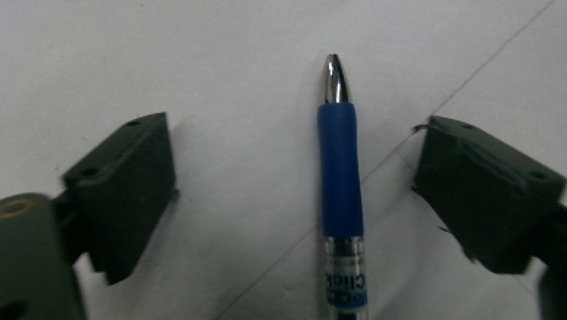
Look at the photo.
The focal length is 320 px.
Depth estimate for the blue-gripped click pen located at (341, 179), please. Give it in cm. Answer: 9.1cm
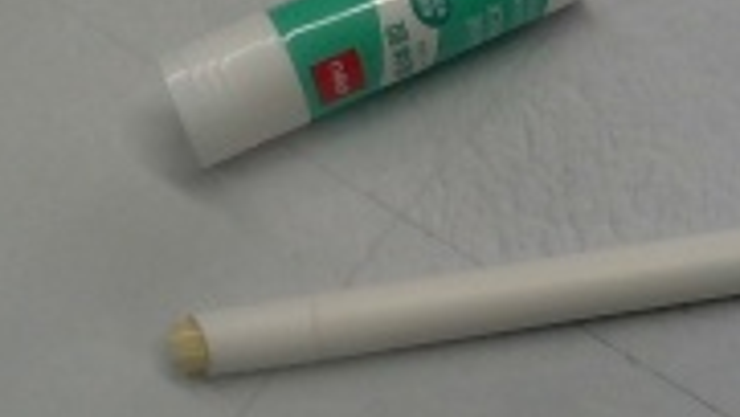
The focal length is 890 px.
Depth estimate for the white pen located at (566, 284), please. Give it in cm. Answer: 17.1cm
